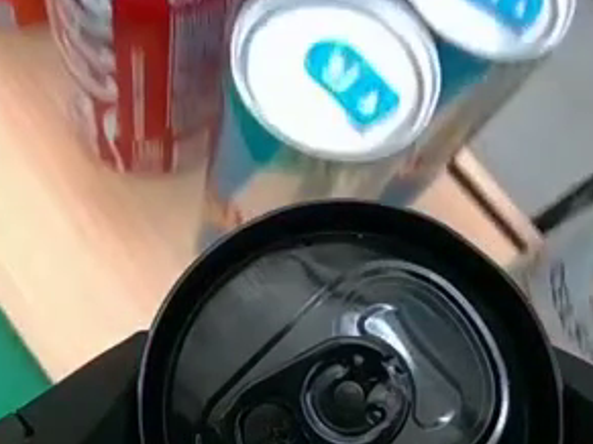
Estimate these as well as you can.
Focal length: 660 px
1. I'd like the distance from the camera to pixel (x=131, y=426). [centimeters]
8.3 centimeters
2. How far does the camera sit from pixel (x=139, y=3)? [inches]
7.2 inches
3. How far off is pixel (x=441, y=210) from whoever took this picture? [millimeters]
300 millimeters
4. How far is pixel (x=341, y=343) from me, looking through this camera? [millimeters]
85 millimeters
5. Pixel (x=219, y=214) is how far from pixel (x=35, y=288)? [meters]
0.094 meters
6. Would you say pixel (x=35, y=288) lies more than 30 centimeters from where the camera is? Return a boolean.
false
